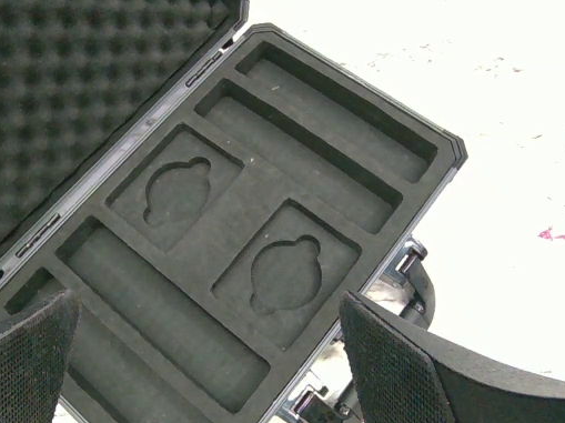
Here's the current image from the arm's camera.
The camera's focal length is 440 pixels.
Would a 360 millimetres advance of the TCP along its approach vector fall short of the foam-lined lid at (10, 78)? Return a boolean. false
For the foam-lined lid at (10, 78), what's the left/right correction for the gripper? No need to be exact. 6 inches left
